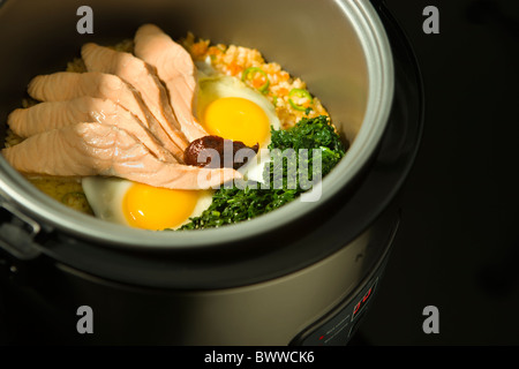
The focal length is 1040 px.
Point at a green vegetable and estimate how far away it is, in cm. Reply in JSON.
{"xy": [277, 172], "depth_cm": 56.8}
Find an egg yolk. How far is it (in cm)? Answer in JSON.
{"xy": [158, 206], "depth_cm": 57.0}
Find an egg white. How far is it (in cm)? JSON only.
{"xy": [114, 197], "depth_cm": 58.2}
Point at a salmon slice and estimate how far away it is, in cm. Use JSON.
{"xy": [83, 114], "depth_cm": 60.0}
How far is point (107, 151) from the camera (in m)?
0.58
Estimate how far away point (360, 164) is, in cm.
49.4
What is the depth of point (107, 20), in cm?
64.1
